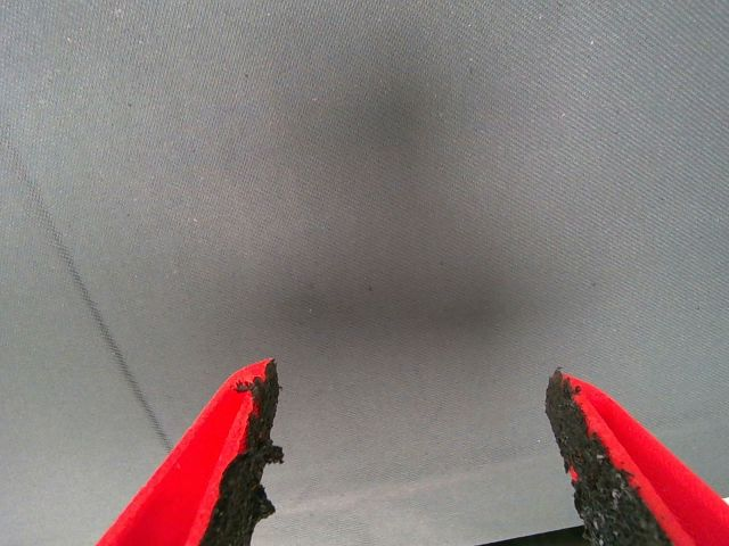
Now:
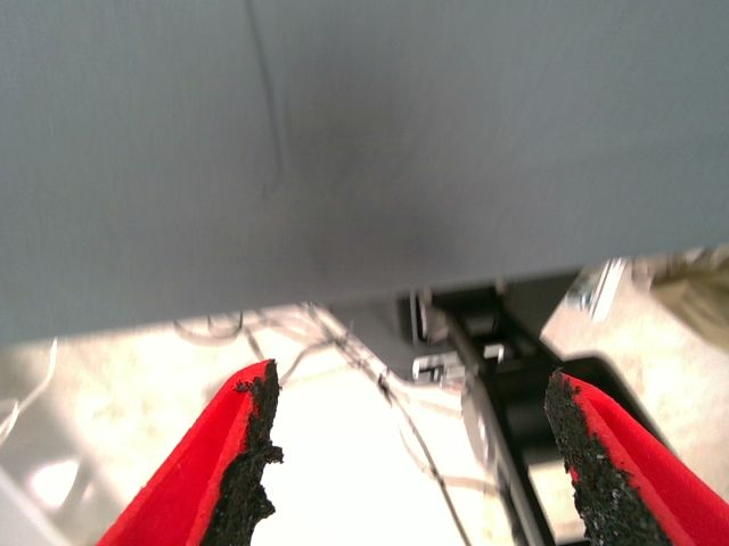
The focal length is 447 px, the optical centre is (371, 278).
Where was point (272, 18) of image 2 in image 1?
[162, 400]
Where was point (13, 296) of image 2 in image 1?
out of view
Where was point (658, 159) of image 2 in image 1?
hidden
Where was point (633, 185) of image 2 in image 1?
[547, 474]
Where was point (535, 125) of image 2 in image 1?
[435, 444]
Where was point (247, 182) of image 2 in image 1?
hidden
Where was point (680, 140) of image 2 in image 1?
hidden
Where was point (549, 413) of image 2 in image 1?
on the gripper
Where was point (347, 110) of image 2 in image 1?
hidden
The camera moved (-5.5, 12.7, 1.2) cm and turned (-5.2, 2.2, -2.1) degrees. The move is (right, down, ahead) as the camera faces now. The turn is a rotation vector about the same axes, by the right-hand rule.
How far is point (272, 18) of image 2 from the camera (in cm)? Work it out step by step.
In image 1: (162, 400)
Lens distortion: small
Without the rotation = (162, 400) rotated by (5.2, -2.2, 2.1) degrees = (141, 351)
Disparity in y = 351 - 18 = 333 px
Pixels from centre = 351 - 278 = 73 px
Depth = (focal length · move down - pixels from centre · move ahead) / disparity = (447 · 12.7 - 73 · 1.2) / 333 = (5676.9 - 87.6) / 333 = 5589.3 / 333 = 16.8 cm
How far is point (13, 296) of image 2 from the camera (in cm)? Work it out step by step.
In image 1: out of view, so can't triangulate
Depth by eye ≈ 21.1 cm
